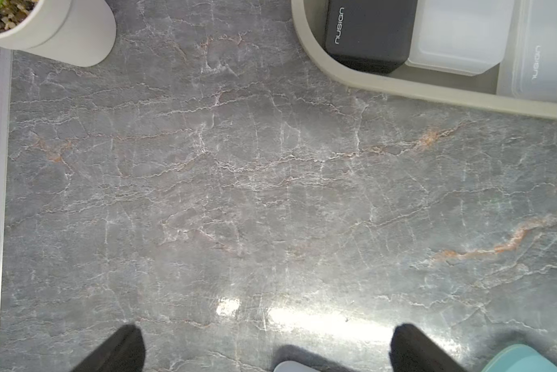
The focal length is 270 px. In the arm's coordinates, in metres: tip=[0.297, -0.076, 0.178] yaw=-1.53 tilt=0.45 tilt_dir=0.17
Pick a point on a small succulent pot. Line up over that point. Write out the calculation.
Small succulent pot: pixel (66, 31)
Where the gripper would land: (272, 236)
Gap right in the image ≈ -0.159 m
Gap up in the image ≈ 0.161 m
Image right, in the arm's axes = (cos(yaw), sin(yaw)) = (cos(-1.53), sin(-1.53)) = (0.041, -0.999)
Image up, in the arm's axes = (-sin(yaw), cos(yaw)) = (0.999, 0.041)
Move = gap right · image right + gap up · image up = -0.159 · (0.041, -0.999) + 0.161 · (0.999, 0.041) = (0.154, 0.165) m
Target = tip + move = (0.297, -0.076) + (0.154, 0.165) = (0.451, 0.089) m
Length of the move = √(0.154² + 0.165²) = 0.226 m
Lined up before moving (within 0.02 m)? 0.226 ≥ 0.02, so no
